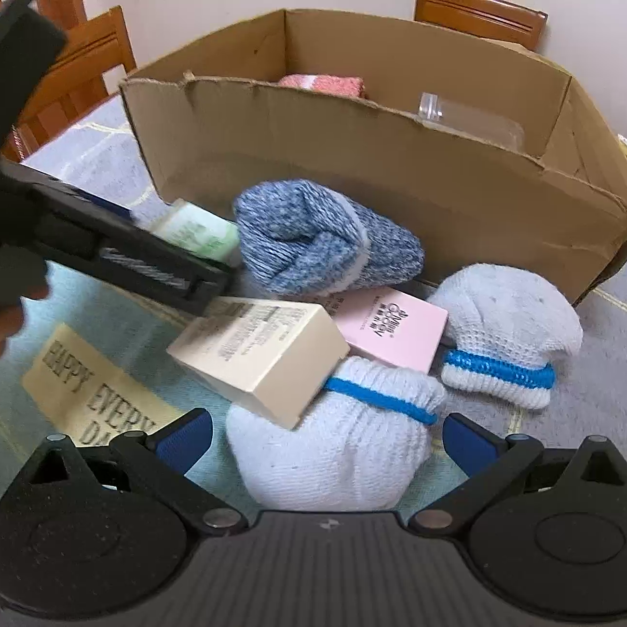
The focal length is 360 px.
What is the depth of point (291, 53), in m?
0.286
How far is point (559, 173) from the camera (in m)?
0.109
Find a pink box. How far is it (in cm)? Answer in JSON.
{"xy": [394, 328], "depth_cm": 15.8}
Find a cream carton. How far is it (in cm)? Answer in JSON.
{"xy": [259, 355], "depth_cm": 12.0}
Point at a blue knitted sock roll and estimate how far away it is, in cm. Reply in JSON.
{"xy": [322, 240], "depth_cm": 12.6}
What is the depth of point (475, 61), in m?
0.230
